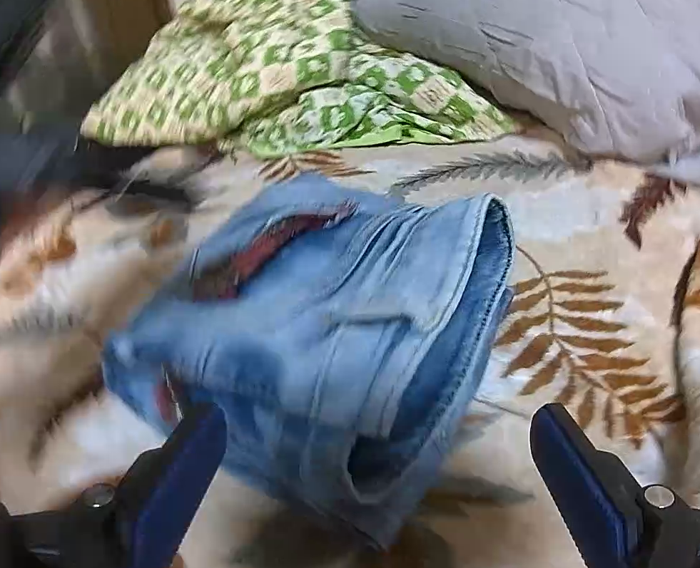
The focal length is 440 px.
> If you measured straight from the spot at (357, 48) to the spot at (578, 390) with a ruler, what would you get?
Somewhere around 52.1 cm.
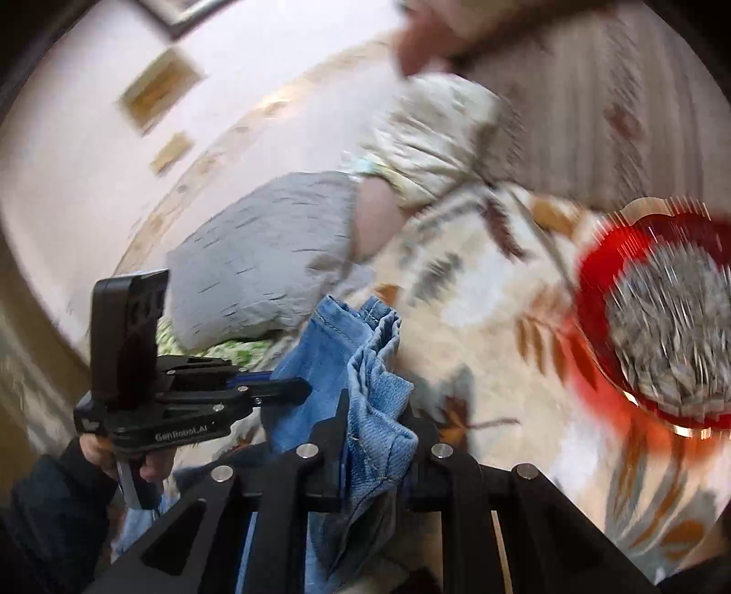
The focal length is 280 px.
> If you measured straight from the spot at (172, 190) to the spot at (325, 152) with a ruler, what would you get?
Somewhere around 56.7 cm.
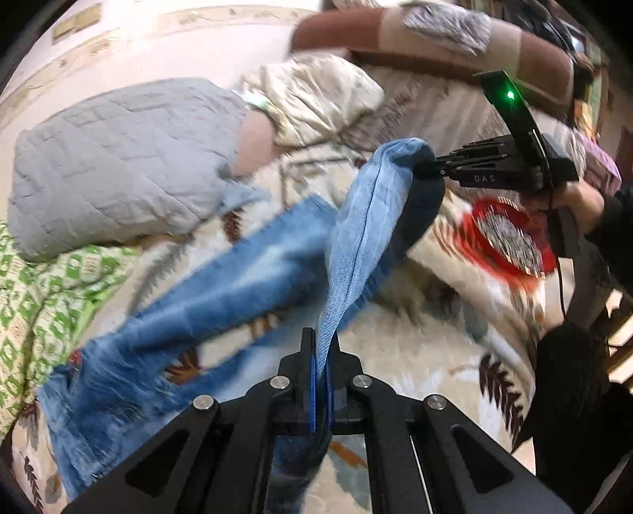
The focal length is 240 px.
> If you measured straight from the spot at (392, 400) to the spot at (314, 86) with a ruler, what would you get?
Somewhere around 73.8 cm.
